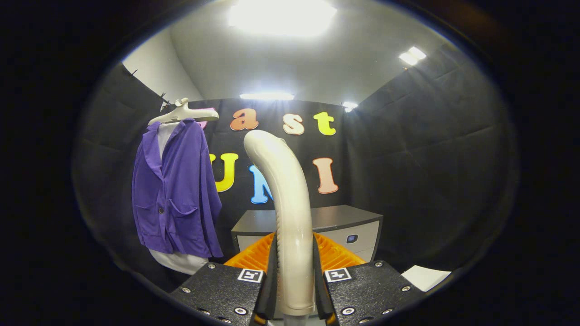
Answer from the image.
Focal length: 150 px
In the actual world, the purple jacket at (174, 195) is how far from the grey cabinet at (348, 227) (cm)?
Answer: 58.0 cm
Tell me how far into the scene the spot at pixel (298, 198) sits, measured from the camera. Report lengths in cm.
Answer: 12.5 cm
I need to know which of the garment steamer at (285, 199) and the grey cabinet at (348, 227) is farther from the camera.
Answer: The grey cabinet
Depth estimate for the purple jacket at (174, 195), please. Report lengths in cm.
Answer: 35.9 cm
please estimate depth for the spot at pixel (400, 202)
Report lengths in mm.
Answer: 669 mm
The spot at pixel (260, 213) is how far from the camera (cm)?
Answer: 59.8 cm
